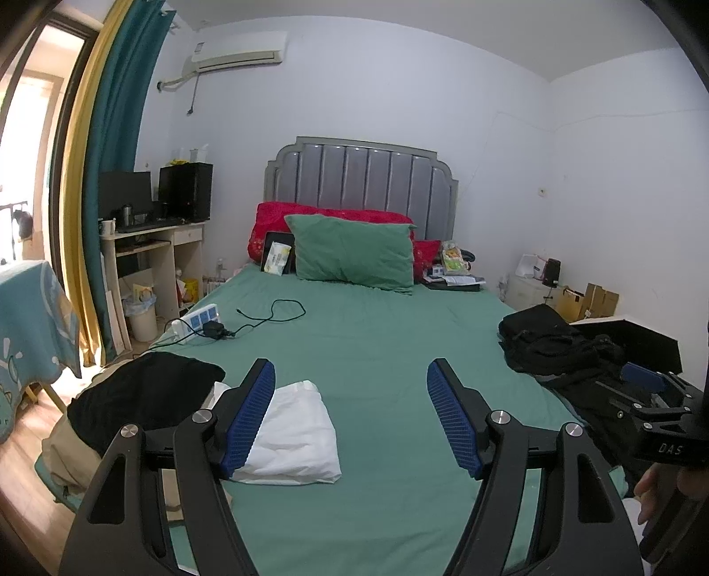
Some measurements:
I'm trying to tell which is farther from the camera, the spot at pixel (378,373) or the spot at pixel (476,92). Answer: the spot at pixel (476,92)
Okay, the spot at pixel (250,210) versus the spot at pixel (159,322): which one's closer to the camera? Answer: the spot at pixel (159,322)
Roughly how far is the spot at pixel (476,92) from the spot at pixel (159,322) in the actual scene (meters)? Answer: 3.16 meters
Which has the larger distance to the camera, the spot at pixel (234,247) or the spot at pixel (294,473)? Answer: the spot at pixel (234,247)
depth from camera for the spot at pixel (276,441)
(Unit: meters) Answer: 0.39 meters
